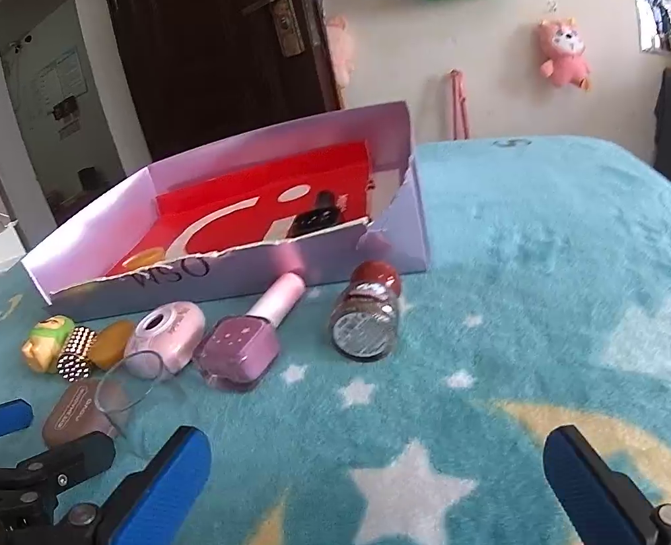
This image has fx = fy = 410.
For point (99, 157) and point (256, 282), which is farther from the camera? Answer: point (99, 157)
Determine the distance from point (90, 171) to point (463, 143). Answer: 4689mm
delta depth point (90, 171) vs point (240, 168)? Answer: 3493mm
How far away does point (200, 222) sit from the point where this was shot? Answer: 402mm
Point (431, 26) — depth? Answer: 1089mm
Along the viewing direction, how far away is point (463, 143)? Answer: 442mm
